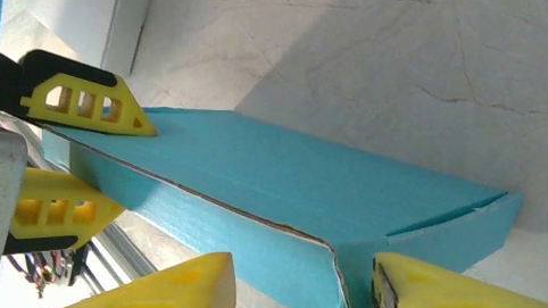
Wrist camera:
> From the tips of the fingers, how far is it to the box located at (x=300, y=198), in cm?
5.1 cm
